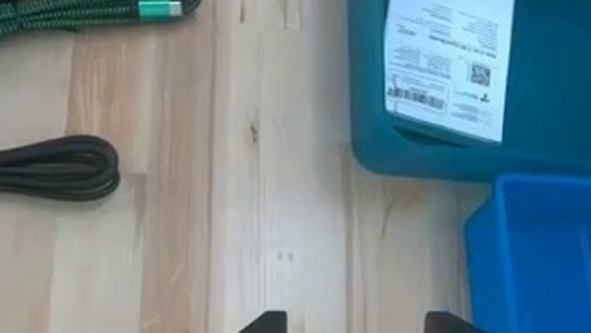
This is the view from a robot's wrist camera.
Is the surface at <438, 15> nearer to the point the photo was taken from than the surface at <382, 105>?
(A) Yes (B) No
(B) No
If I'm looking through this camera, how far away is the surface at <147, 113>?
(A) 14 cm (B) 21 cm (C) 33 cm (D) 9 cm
(C) 33 cm
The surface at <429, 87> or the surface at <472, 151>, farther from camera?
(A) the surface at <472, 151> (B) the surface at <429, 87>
(B) the surface at <429, 87>
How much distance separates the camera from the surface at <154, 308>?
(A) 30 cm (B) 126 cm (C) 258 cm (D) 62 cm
(A) 30 cm
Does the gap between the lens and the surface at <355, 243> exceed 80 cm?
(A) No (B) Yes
(A) No
